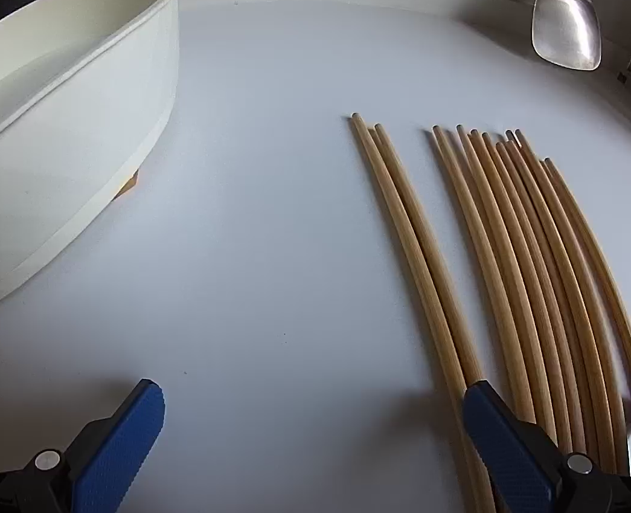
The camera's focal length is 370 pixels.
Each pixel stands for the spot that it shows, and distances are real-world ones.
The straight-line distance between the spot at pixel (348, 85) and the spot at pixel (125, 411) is 21.7 cm.
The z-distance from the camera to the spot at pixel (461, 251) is 15.2 cm.
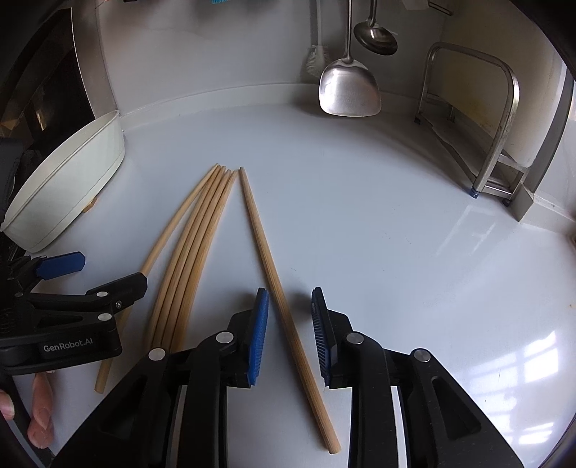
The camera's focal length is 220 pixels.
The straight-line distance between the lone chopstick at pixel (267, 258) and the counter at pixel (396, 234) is 9.9 cm.
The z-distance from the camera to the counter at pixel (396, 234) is 15.8 cm.
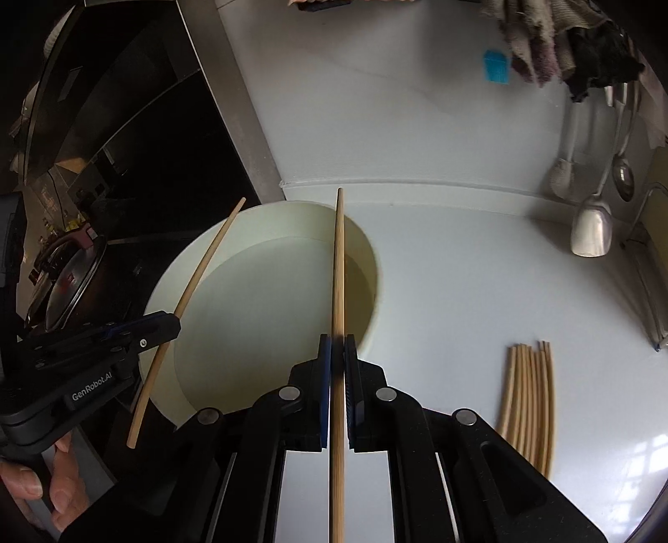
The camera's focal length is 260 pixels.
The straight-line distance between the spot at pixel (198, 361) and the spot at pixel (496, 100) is 50.0 cm.
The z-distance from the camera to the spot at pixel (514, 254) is 29.1 cm.
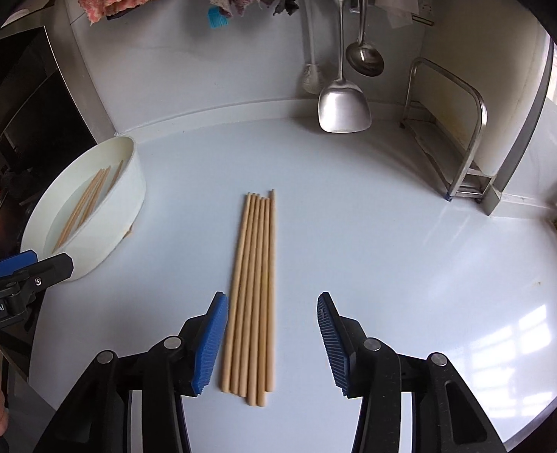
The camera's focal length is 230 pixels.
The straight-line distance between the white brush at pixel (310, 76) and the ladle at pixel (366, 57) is 11.4 cm.
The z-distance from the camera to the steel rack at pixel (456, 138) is 26.4 cm.
